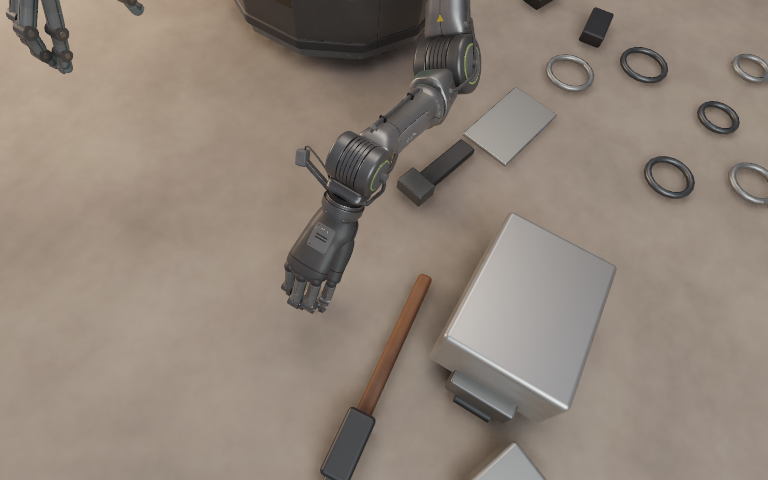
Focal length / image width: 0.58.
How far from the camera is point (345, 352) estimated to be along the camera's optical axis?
0.846m

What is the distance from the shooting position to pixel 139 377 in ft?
2.630

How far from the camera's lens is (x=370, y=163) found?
0.621m

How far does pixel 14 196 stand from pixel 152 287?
370 mm

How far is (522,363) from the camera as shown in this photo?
0.714 m

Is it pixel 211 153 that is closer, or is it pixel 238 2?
pixel 211 153

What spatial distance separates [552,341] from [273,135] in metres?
0.737

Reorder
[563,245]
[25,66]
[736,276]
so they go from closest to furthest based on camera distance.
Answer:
[563,245]
[736,276]
[25,66]

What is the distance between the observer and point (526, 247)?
0.828m

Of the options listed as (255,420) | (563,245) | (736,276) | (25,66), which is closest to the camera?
(255,420)

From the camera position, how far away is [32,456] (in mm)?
737

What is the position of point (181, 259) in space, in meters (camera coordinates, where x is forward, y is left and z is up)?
(0.904, 0.401, -0.039)

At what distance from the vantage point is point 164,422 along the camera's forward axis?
2.535 feet

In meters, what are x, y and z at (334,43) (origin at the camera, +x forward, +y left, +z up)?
(1.079, 0.117, 0.464)

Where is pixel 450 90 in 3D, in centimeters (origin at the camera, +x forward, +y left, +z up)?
(79.5, -11.6, 26.0)

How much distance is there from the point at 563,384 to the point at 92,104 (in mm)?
1149

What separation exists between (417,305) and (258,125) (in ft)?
1.852

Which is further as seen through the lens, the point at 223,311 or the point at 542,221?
the point at 542,221

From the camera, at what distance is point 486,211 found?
1.003 metres

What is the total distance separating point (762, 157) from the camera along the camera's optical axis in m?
1.128

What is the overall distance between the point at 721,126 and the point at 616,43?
0.353m

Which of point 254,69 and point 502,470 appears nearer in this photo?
point 502,470

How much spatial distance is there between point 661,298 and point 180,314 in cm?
95.6
